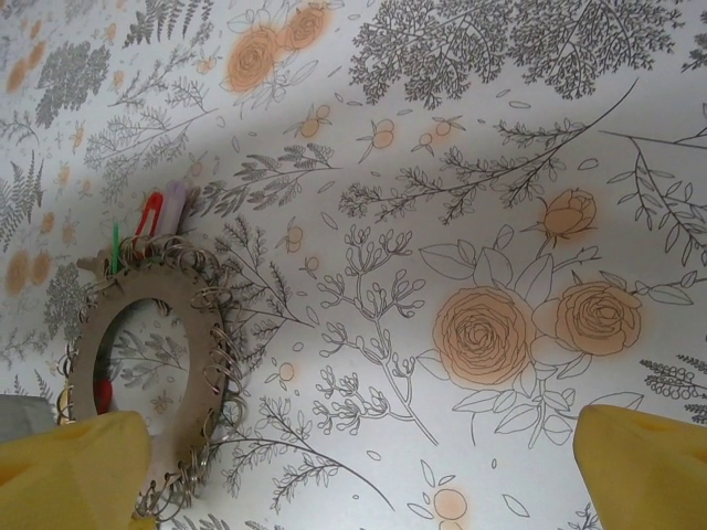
Trimming one side off the image so that the red tag at (148,210) is cut out, which side goes, the left or right? left
To approach the green tag at (115,248) from its side facing toward the gripper, should you come in from the left or right, in the camera's view? right
To get the red tag at (148,210) centred in the shot as soon as possible, should the camera turn right or left? left
